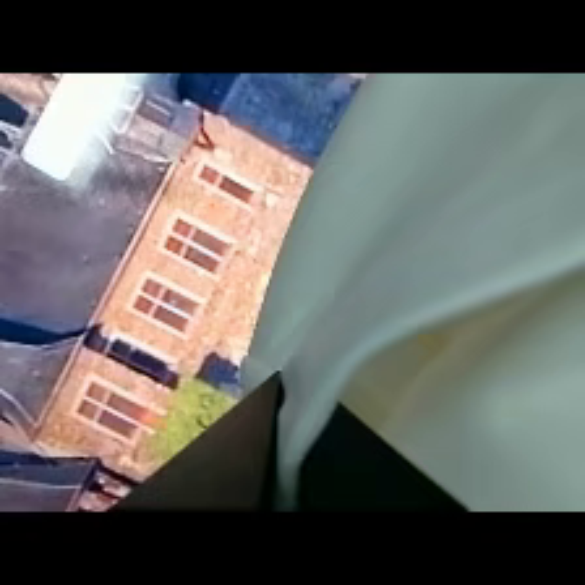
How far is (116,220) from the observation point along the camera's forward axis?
218 millimetres

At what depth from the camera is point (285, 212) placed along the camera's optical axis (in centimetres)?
22.3

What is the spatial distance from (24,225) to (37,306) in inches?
1.11

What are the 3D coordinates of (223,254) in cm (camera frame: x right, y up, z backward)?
(-1.8, 1.7, -22.2)

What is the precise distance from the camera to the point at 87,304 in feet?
0.721

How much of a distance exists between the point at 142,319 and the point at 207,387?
0.110 ft

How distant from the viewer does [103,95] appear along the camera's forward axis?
8.51 inches

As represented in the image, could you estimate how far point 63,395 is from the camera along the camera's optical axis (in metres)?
0.221

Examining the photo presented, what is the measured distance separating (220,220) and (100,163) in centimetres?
4.6

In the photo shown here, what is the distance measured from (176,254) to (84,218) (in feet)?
0.111

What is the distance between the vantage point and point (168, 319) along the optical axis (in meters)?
0.222

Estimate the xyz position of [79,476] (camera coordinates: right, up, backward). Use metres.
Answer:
(-0.069, -0.062, -0.224)

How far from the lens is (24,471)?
22.2cm

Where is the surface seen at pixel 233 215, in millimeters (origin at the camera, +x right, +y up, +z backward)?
(-14, 31, -221)

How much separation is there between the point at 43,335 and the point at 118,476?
0.057 m

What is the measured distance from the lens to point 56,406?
0.221 metres

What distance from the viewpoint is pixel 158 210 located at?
220mm

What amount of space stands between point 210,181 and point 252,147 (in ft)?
0.062
